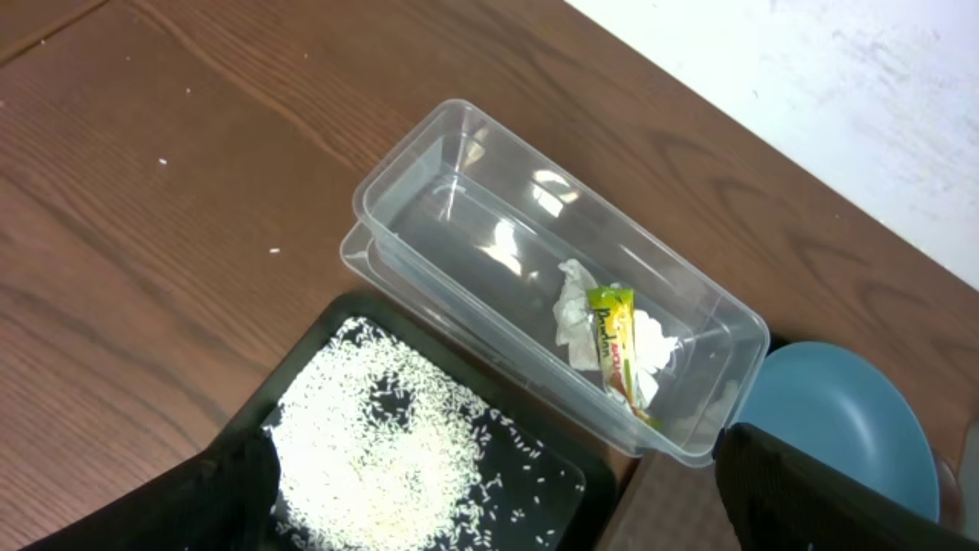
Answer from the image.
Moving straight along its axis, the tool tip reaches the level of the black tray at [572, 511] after 0.211m.
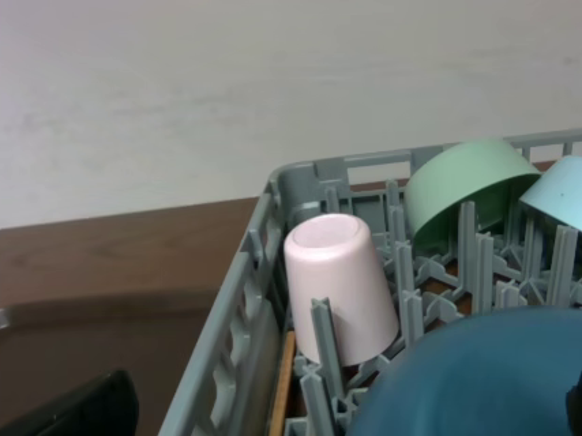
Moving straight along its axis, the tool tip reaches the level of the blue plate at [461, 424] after 0.044m.
